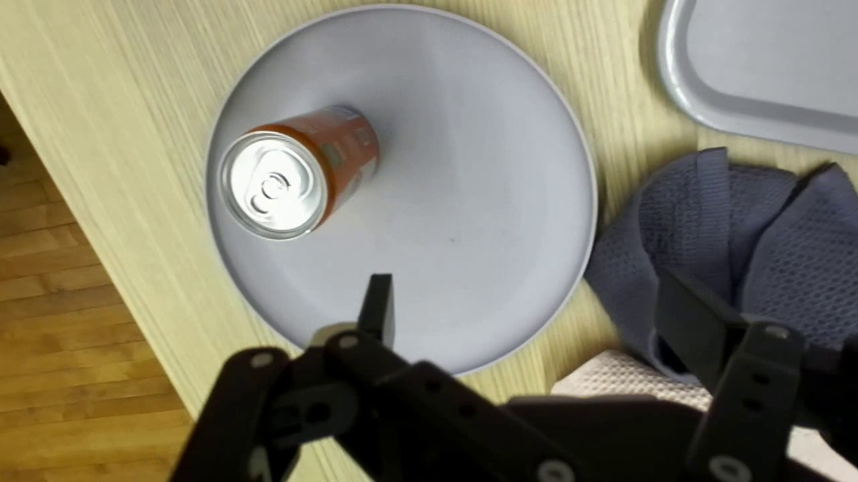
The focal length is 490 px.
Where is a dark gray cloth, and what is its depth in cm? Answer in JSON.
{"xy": [719, 221], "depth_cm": 29.7}
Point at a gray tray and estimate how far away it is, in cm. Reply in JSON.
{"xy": [758, 57], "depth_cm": 28.4}
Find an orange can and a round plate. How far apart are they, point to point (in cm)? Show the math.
Orange can: at (296, 166), depth ≈ 22.9 cm
Round plate: at (469, 219), depth ≈ 33.7 cm
Offset in the image plane ≈ 9.1 cm
Depth offset = 33.7 − 22.9 = 10.8 cm
Distance = √(offset in the image plane² + depth offset²) = √(9.1² + 10.8²) = 14.1 cm
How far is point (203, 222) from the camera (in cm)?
36.2
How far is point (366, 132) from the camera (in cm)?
30.0
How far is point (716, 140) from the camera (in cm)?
30.6
